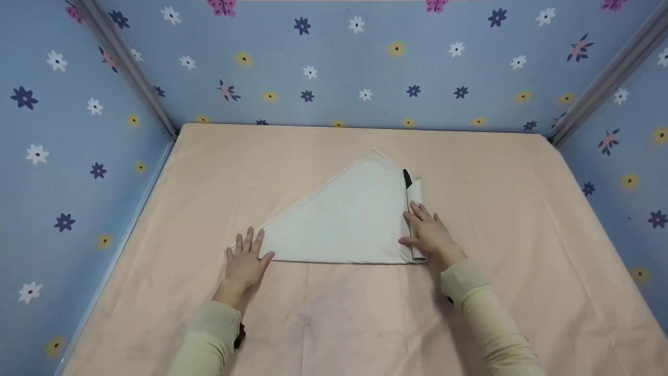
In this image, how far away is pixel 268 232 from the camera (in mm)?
652

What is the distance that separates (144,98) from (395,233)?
758 millimetres

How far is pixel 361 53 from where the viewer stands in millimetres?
683

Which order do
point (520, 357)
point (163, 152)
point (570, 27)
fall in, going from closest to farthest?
point (520, 357), point (570, 27), point (163, 152)

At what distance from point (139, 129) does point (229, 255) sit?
45.9cm

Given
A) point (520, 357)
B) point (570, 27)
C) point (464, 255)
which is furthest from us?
point (570, 27)

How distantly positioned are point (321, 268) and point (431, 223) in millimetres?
261

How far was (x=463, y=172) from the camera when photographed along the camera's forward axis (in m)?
0.757

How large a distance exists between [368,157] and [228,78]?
1.430 feet

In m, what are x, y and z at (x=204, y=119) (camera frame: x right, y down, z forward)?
(-0.419, -0.222, 0.842)

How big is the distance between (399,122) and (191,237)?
646 millimetres

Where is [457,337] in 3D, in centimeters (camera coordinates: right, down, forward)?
(22.6, 28.4, 53.3)

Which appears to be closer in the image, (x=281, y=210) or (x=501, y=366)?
(x=501, y=366)

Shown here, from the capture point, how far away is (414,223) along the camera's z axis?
633 mm

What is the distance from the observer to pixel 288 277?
59.0cm

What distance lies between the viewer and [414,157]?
0.783 metres

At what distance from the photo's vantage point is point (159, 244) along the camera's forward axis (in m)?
0.629

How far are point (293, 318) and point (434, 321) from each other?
281 mm

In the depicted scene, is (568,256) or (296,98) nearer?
(568,256)

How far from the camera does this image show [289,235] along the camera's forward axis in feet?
2.133

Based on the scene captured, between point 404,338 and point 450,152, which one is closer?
point 404,338

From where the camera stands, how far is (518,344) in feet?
1.281

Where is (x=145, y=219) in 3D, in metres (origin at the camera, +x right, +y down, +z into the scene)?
(-0.474, 0.068, 0.665)
